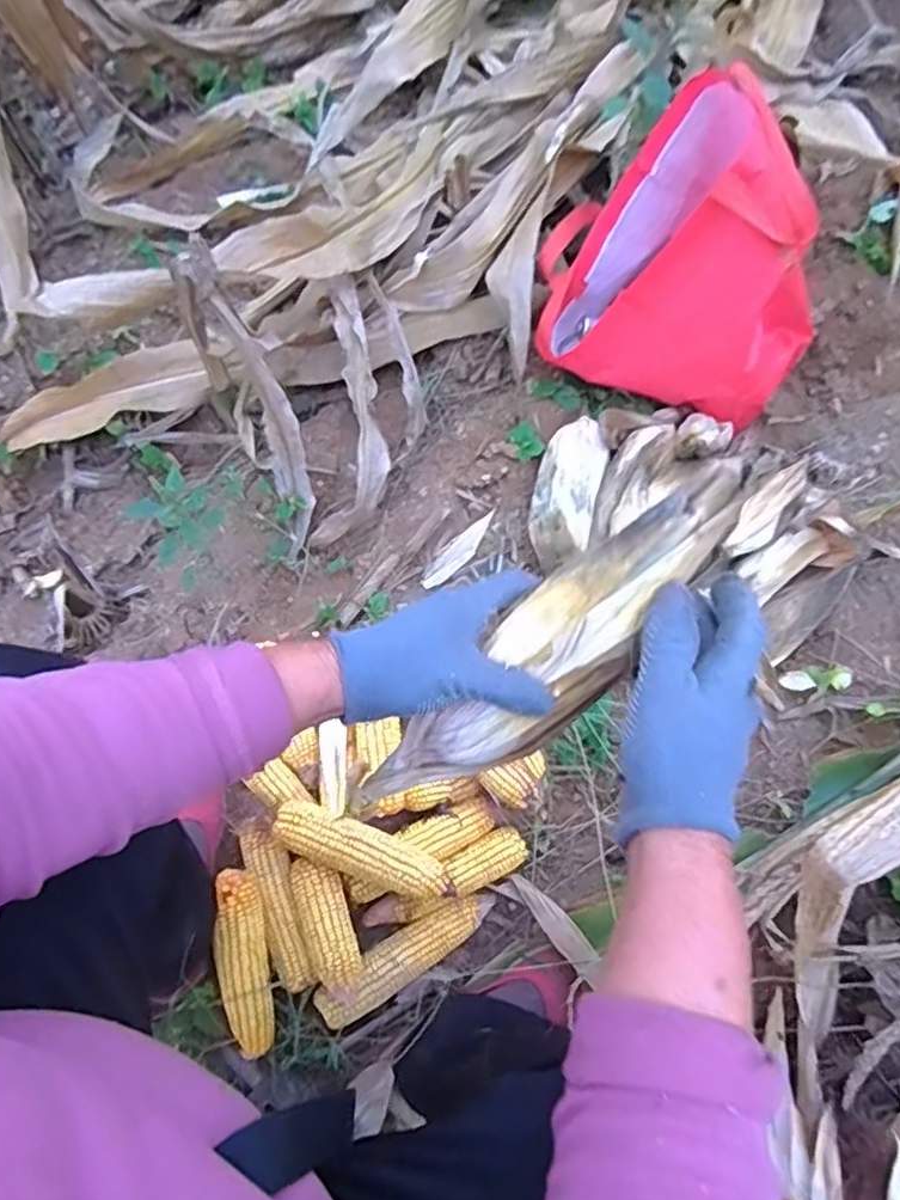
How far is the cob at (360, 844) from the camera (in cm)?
67.7
